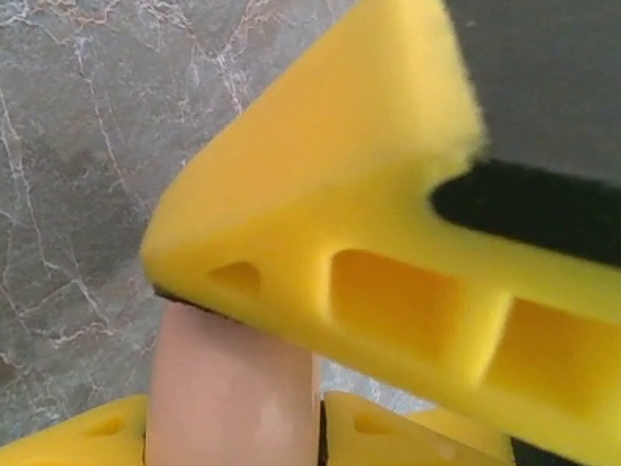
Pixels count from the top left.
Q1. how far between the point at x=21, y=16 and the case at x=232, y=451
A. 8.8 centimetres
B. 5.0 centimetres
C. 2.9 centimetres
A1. A

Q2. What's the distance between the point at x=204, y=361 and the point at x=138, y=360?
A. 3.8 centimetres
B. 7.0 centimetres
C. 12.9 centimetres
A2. B

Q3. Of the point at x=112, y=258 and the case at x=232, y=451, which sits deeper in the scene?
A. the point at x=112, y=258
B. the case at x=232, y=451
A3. A

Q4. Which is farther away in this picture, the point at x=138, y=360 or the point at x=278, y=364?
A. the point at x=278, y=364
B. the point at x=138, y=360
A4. B

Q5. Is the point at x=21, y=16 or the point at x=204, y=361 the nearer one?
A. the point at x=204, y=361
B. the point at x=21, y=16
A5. A

